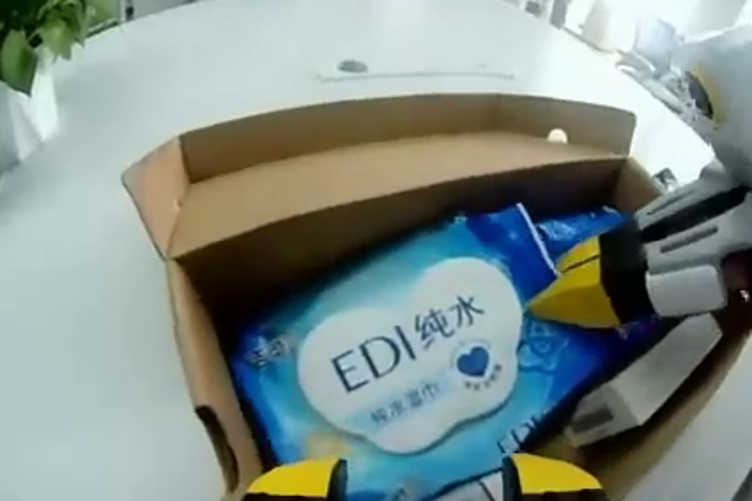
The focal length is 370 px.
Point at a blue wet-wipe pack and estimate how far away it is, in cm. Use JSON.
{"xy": [414, 369], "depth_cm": 16.7}
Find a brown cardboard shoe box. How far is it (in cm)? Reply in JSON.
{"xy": [253, 204], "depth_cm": 16.2}
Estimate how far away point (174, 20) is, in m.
0.490
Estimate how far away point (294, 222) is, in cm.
14.4
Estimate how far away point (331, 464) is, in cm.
9.4
